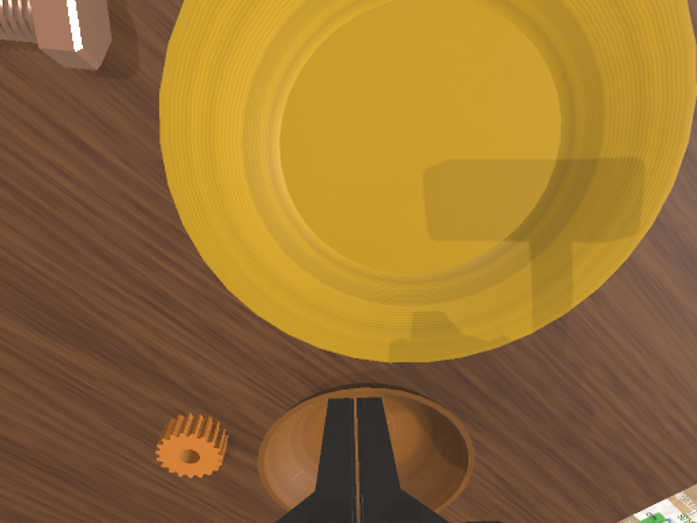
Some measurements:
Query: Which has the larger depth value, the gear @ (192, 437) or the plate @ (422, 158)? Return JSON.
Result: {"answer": "gear"}
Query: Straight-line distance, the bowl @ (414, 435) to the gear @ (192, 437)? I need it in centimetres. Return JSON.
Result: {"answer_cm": 11.4}
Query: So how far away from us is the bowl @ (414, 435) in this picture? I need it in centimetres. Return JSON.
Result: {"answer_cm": 26.1}
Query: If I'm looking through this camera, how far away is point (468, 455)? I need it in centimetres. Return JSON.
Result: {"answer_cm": 24.0}
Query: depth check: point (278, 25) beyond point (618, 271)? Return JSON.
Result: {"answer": false}
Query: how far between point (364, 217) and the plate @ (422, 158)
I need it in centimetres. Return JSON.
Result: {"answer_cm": 3.2}
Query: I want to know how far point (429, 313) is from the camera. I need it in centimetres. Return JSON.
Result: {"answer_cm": 21.4}
